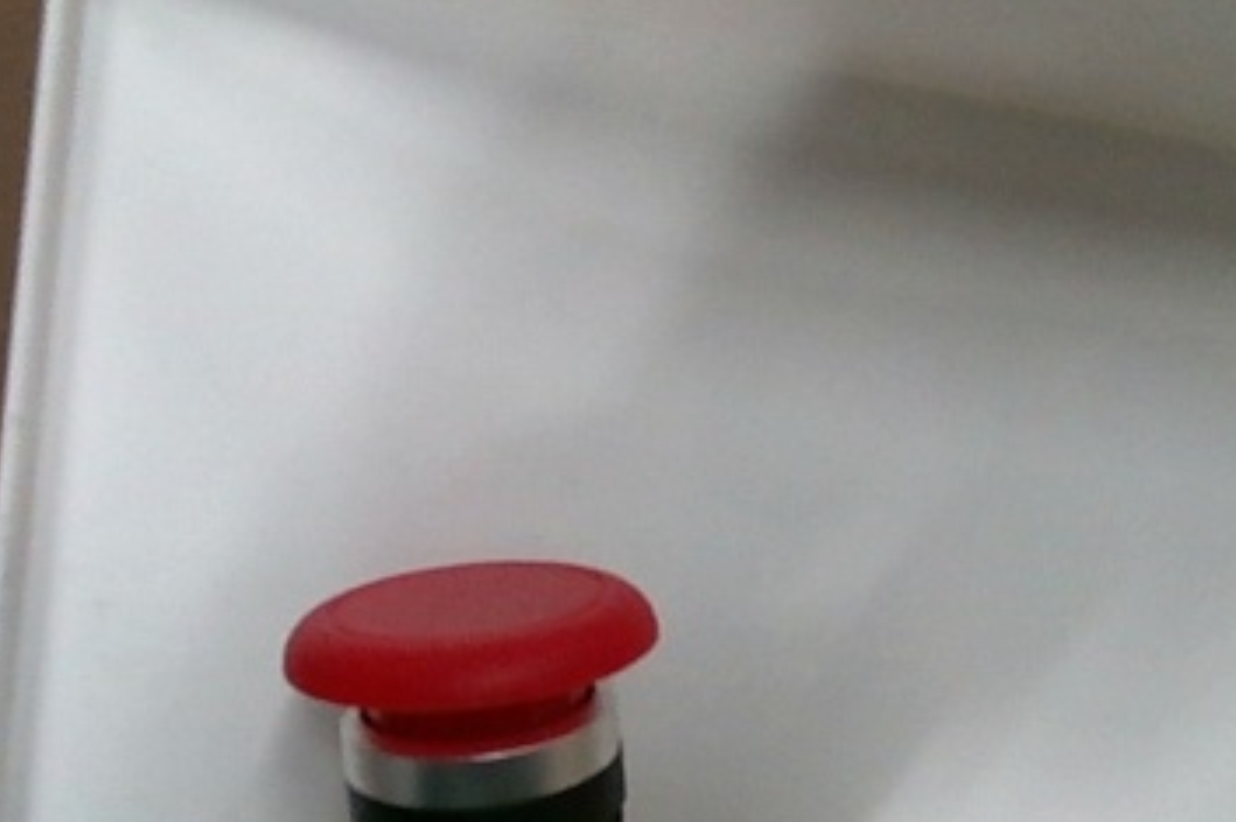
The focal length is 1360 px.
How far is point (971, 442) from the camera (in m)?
0.16
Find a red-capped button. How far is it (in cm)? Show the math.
Position in the image: (481, 652)
Edge pixels: (284, 659), (652, 645)
Span in pixels = sqrt((652 - 284)**2 + (659 - 645)**2) = 368 px
Actual span ~ 3.7 cm
Depth = focal length * actual span / span in pixels = 1360 * 3.7 / 368 = 13.7 cm
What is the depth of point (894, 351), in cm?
15.9
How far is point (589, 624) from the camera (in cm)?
13.5
